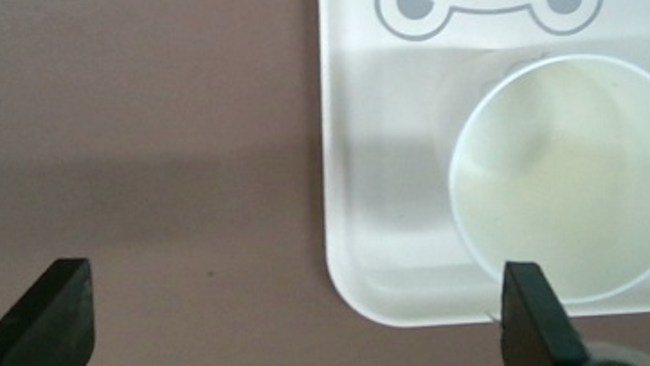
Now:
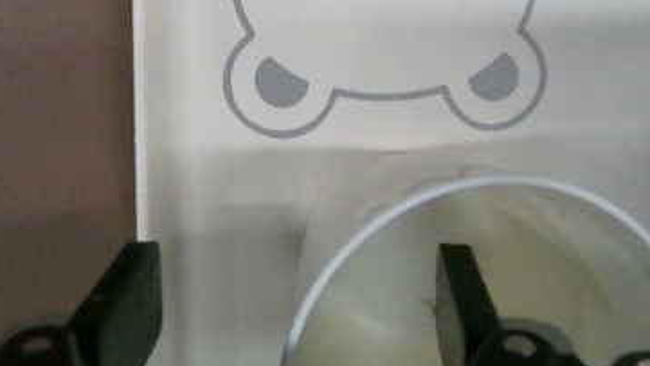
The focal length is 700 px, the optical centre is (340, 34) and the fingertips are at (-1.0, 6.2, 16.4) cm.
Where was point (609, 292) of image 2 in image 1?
[645, 145]
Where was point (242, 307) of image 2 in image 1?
[388, 157]
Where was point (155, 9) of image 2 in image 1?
out of view
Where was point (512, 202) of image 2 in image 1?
[578, 84]
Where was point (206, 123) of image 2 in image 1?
[362, 31]
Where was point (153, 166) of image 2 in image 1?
[332, 62]
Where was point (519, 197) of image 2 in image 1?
[583, 80]
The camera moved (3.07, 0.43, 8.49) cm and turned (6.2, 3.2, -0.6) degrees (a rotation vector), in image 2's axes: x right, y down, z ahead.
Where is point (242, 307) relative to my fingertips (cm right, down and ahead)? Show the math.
In image 1: (388, 157)
Lens distortion: small
Without the rotation = (388, 157) rotated by (-6.2, -3.2, 0.6) degrees = (348, 237)
Disparity in x = 348 - 242 = 106 px
Pixels from centre = 348 - 340 = 8 px
Depth = (focal length * move right - pixels from centre * move ahead) / disparity = (700 * 3.07 - 8 * 8.49) / 106 = (2149 - 67.92) / 106 = 2081.08 / 106 = 19.6 cm
Right of the camera = (x - centre x) * depth / focal length = (242 - 340) * 19.6 / 700 = -2.7 cm
Down from the camera = (y - centre y) * depth / focal length = (307 - 34) * 19.6 / 700 = 7.6 cm
Offset = (right, down, depth) - fingertips = (-2.7, 7.6, 19.6) - (-1.0, 6.2, 16.4) = (-1.7, 1.4, 3.2) cm
Would closing now pinch that exact spot? no
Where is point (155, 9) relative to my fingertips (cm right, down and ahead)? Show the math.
In image 1: out of view, so can't triangulate
Depth: about 19.1 cm
Right of the camera = (x - centre x) * depth / focal length = (155 - 340) * 19.1 / 700 = -5.0 cm
Down from the camera = (y - centre y) * depth / focal length = (9 - 34) * 19.1 / 700 = -0.7 cm
Offset = (right, down, depth) - fingertips = (-5.0, -0.7, 19.1) - (-1.0, 6.2, 16.4) = (-4.0, -6.9, 2.7) cm
Would closing now pinch that exact spot? no
